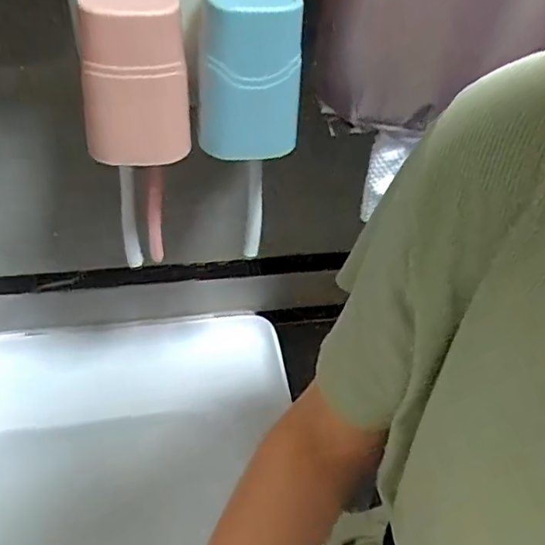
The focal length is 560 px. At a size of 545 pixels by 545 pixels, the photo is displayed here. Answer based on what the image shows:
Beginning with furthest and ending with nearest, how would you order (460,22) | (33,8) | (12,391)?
1. (12,391)
2. (460,22)
3. (33,8)

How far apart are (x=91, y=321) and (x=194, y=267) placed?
0.147m

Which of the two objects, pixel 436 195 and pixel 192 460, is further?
pixel 192 460

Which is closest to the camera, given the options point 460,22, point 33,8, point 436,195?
point 436,195

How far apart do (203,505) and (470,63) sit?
0.553 m

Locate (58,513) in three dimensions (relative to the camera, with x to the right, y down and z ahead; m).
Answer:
(-0.232, 0.261, 0.612)

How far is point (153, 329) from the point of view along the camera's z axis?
0.683 metres

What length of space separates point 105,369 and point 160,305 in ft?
0.314

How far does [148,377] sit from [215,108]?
0.390 m

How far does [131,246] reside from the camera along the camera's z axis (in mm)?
463

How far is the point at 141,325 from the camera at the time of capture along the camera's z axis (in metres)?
0.681

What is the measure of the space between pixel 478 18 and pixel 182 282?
41.1 centimetres

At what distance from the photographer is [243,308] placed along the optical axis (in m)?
0.704

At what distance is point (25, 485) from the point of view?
0.593 metres

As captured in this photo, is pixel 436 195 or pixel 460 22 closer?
pixel 436 195

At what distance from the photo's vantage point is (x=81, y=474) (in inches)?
24.29

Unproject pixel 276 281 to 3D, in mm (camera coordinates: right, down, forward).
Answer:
(5, 10, 681)

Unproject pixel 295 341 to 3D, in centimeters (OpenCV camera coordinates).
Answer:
(3.1, 9.3, 76.7)

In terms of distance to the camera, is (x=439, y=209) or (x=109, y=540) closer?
(x=439, y=209)

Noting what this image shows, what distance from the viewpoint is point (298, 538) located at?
1.245 ft

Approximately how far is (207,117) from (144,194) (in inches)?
3.73

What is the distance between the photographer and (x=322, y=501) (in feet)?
1.258

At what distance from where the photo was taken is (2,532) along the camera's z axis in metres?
0.586
